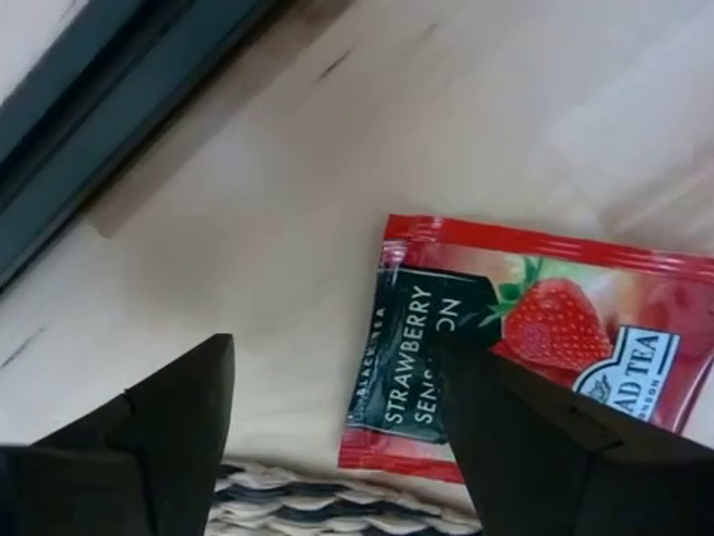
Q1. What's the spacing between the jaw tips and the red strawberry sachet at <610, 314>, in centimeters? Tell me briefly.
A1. The red strawberry sachet at <610, 314> is located 5.9 centimeters from the end effector's fingertips.

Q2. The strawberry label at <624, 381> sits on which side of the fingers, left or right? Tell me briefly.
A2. With the gripper as reference, the strawberry label at <624, 381> sits to the right.

